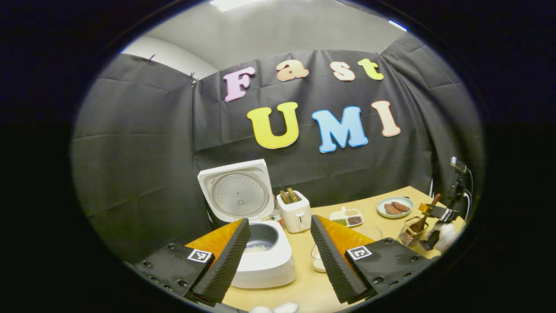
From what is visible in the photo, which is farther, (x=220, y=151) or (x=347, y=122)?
(x=220, y=151)

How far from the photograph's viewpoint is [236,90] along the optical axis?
3.309ft

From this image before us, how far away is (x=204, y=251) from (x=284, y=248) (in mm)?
355

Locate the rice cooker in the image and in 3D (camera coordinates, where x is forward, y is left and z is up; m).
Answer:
(260, 261), at (0.288, 0.049, -0.330)

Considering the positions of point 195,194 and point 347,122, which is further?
point 195,194

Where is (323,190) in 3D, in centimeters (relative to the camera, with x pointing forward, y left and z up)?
(92.4, -32.4, -25.7)

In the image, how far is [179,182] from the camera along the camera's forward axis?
0.83m

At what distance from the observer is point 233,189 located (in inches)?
19.39

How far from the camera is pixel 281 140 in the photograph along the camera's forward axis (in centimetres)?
94.2

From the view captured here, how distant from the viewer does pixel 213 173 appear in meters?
0.45

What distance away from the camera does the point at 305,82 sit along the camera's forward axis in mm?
891

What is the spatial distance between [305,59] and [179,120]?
1.21 meters

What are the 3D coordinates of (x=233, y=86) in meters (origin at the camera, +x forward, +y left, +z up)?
(1.013, 0.392, 0.710)

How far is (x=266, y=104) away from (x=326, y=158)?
0.62 metres

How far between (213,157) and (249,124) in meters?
0.42

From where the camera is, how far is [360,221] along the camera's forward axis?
0.53 m

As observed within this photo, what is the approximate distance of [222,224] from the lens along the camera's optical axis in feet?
3.42
